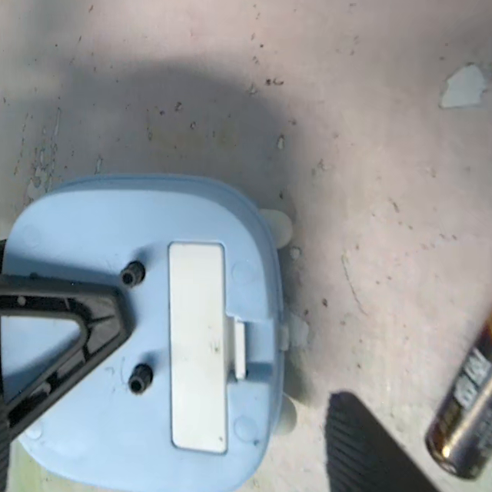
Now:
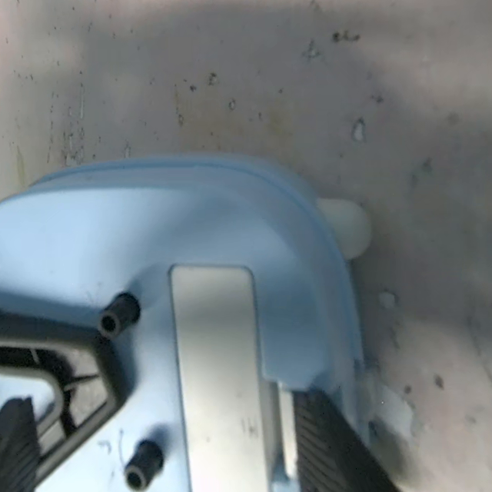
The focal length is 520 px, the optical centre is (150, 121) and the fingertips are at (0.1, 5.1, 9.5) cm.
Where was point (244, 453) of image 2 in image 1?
[210, 366]
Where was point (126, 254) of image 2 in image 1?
[136, 235]
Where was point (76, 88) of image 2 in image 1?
[52, 111]
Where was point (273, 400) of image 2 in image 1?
[231, 329]
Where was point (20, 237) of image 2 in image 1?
[55, 221]
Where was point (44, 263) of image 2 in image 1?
[73, 240]
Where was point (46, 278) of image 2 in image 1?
[73, 251]
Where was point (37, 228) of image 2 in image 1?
[69, 215]
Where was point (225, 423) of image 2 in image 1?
[199, 347]
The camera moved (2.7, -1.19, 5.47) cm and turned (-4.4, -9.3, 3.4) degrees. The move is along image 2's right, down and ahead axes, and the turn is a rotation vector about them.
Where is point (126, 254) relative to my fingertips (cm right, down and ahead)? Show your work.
Match in image 1: (136, 235)
Lens distortion: small
Without the rotation = (136, 235) rotated by (4.4, 9.3, -3.4) degrees = (226, 193)
Disparity in x = 226 - 126 = 100 px
Pixels from centre = 226 - 150 = 76 px
Depth = (focal length · move right - pixels from centre · move ahead) / disparity = (520 · 2.7 - 76 · 5.47) / 100 = (1404 - 415.72) / 100 = 988.28 / 100 = 9.9 cm
Right of the camera = (x - centre x) · depth / focal length = (126 - 150) · 9.9 / 520 = -0.5 cm
Down from the camera = (y - centre y) · depth / focal length = (254 - 121) · 9.9 / 520 = 2.5 cm
From the fingertips = (right, down, depth) - fingertips = (-0.5, 2.5, 9.9) - (0.1, 5.1, 9.5) = (-0.6, -2.6, 0.4) cm
Would closing now pinch that exact spot? no
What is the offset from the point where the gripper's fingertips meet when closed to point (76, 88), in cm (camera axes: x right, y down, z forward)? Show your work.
Match in image 1: (52, 111)
Lens distortion: small
Without the rotation = (52, 111) rotated by (4.4, 9.3, -3.4) degrees = (136, 75)
Disparity in x = 136 - 76 = 60 px
Pixels from centre = 136 - 150 = -14 px
Depth = (focal length · move right - pixels from centre · move ahead) / disparity = (520 · 2.7 - (-14) · 5.47) / 60 = (1404 - (-76.58)) / 60 = 1480.58 / 60 = 24.7 cm
Right of the camera ≈ -3.5 cm
Down from the camera ≈ -1.4 cm
From the fingertips = (right, down, depth) - fingertips = (-3.5, -1.4, 24.7) - (0.1, 5.1, 9.5) = (-3.6, -6.5, 15.2) cm
Would closing now pinch that exact spot? no
